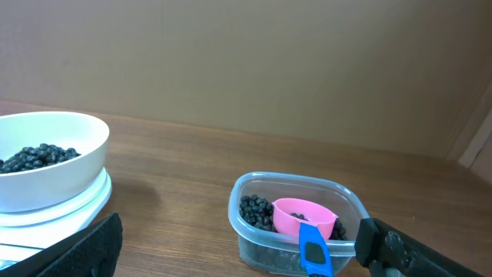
Prompt: In gripper coordinates, how is the scale at column 33, row 229 offset from the fingertips (mm)? Use a full sentence.
Response: In gripper coordinates, the offset from the fingertips to the scale at column 33, row 229 is 231 millimeters to the left, 133 millimeters down and 131 millimeters forward.

Prompt: From the wrist camera, does the pink scoop at column 284, row 224 show up left or right of the gripper? Use a full sentence.
Response: Relative to the gripper, the pink scoop at column 284, row 224 is on the right.

Prompt: What forward advance puts the fingertips level with the pink scoop at column 284, row 224 (mm)? Use a full sentence.
Response: Projected onto the approach axis, the distance from the fingertips to the pink scoop at column 284, row 224 comes to 143 millimeters.

Prompt: How far away from the fingertips is the white bowl at column 34, row 188 (mm)? Use a full sentence.
Response: The separation between the fingertips and the white bowl at column 34, row 188 measures 263 millimeters.

